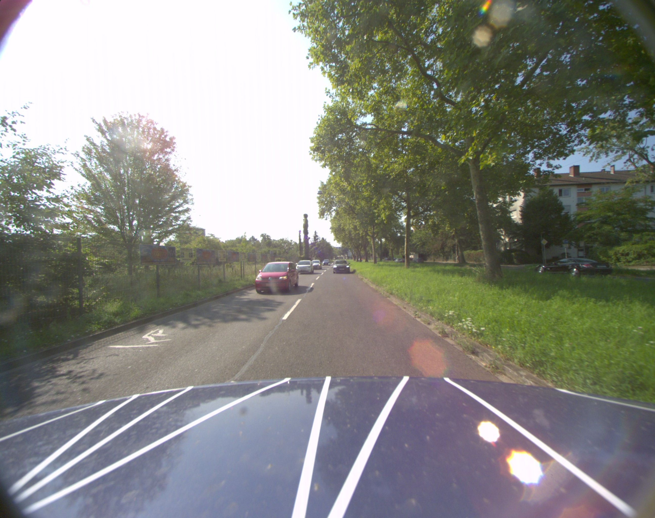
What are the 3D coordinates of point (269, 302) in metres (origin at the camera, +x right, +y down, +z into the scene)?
(-2.31, 1.62, 9.00)

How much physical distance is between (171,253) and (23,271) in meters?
3.82

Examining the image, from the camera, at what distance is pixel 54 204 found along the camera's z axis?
558 cm

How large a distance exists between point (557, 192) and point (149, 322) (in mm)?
53245

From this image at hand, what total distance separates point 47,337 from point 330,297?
7.87 meters

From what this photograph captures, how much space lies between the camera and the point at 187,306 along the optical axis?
26.2ft

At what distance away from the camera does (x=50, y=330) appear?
5310 millimetres

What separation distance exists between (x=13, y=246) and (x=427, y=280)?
43.5 feet

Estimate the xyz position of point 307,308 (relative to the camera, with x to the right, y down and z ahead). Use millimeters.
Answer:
(-732, 1607, 7805)

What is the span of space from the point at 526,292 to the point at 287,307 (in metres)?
7.55

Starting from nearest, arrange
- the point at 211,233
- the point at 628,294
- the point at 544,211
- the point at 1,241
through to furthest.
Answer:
the point at 1,241 < the point at 628,294 < the point at 544,211 < the point at 211,233

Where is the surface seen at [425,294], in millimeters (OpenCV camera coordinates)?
(3117, 1044, 7438)

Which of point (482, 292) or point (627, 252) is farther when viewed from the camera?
point (627, 252)

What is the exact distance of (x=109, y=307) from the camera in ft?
21.7

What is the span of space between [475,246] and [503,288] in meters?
48.1

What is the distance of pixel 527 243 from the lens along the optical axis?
113ft

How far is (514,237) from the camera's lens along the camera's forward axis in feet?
122

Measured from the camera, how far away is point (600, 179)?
37.7 metres

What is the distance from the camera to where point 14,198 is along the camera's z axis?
4940 mm

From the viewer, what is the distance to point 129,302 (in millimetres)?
7692

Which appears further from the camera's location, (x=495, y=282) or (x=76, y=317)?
(x=495, y=282)

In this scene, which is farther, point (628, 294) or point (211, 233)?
point (211, 233)

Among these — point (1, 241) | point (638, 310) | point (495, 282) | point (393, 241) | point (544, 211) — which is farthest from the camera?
point (393, 241)
